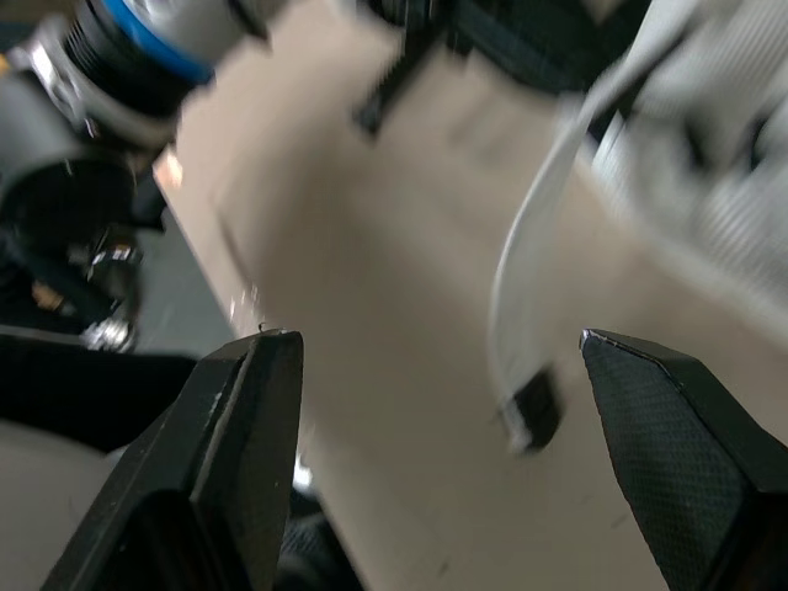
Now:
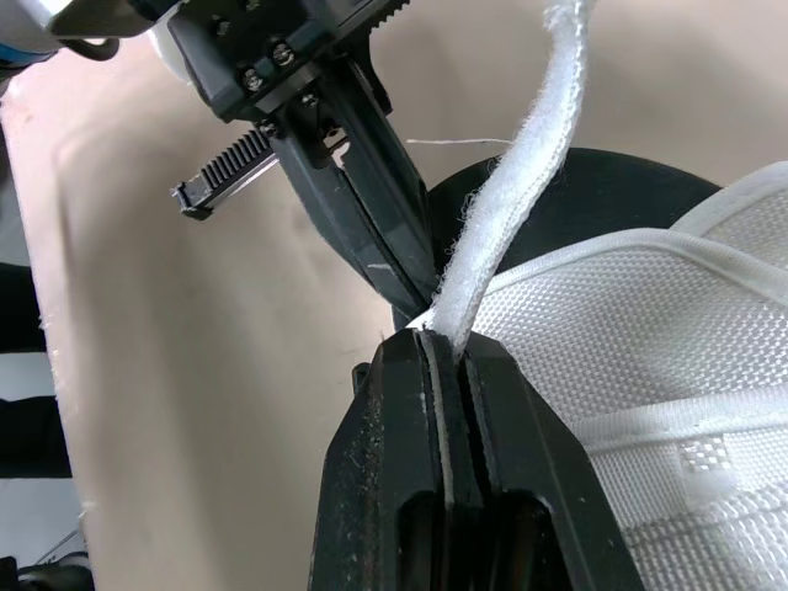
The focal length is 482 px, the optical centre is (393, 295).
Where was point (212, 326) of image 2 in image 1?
[387, 264]
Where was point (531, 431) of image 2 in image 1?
on the gripper
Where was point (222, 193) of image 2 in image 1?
[385, 122]
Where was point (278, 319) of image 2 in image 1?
[452, 233]
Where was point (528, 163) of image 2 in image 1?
moved
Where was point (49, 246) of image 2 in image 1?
[221, 265]
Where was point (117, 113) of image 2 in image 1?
[258, 149]
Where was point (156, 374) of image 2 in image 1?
[343, 322]
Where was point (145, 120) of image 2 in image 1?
[284, 143]
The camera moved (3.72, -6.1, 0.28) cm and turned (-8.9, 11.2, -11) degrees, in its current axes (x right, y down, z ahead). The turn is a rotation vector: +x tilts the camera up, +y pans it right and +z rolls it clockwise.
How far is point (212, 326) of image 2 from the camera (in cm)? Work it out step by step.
Same point in image 1: (387, 264)
Lens distortion: small
With the camera's turn undone = (387, 264) rotated by (8.9, -11.2, 11) degrees = (304, 176)
Shift in y = 176 − 326 = -150 px
Pixels from centre = 176 − 295 = -119 px
Depth = (focal length × move down − pixels from centre × move ahead) / shift = (482 × (-6.1) − (-119) × 0.28) / (-150) = (-2940.2 − (-33.32)) / (-150) = -2906.88 / (-150) = 19.4 cm
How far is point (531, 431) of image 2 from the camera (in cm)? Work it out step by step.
Same point in image 1: it moves with the camera, so can't triangulate
Depth ≈ 6.4 cm
